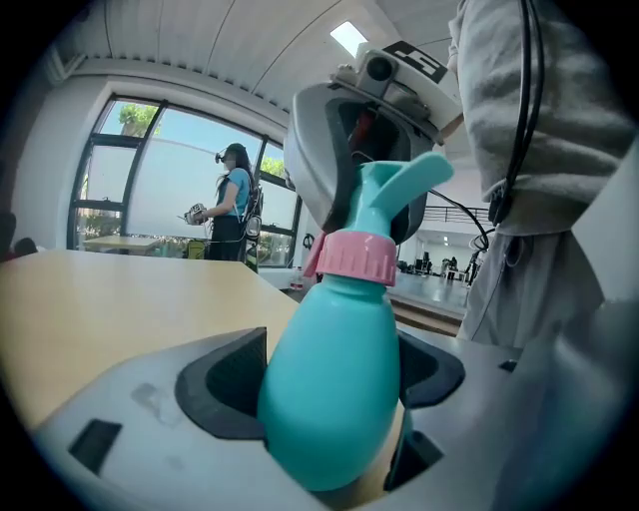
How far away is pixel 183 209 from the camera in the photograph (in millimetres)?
1574

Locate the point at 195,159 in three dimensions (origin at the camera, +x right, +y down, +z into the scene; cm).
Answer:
(-174.7, -131.9, 151.9)

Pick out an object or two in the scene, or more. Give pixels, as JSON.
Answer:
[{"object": "teal bottle", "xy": [334, 328]}, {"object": "pink collar", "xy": [352, 258]}]

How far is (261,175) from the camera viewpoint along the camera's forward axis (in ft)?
7.13

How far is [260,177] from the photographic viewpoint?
216.6cm

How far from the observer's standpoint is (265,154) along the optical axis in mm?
2150

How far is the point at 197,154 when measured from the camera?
1516 millimetres

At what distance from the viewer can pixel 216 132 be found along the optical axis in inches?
62.48

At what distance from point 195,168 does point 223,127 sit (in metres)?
0.78

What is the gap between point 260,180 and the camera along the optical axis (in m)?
2.19

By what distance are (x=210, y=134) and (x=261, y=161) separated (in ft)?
2.94

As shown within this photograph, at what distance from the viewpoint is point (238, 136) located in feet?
5.94

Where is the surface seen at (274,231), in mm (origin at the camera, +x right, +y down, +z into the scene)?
(-816, -398, 2532)
